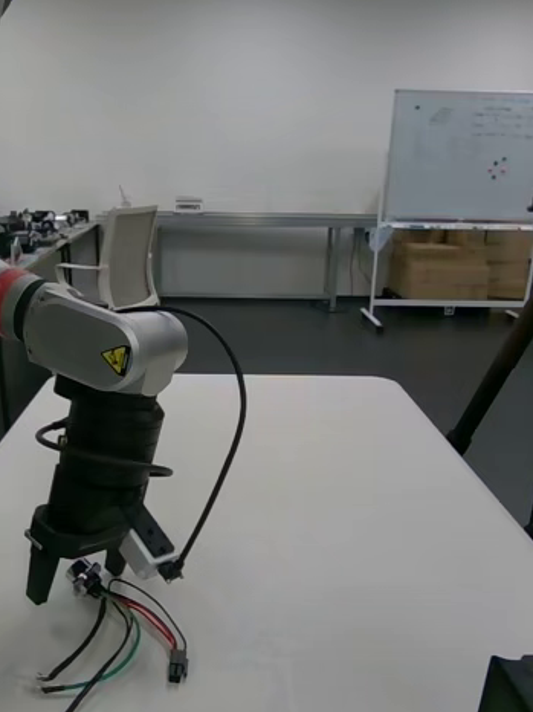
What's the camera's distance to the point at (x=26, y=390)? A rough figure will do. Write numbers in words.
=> Three hundred three centimetres.
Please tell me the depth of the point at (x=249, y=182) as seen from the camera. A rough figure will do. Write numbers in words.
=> Four hundred ninety-nine centimetres.
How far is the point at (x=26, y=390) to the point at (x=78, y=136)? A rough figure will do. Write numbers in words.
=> Two hundred sixty-four centimetres.
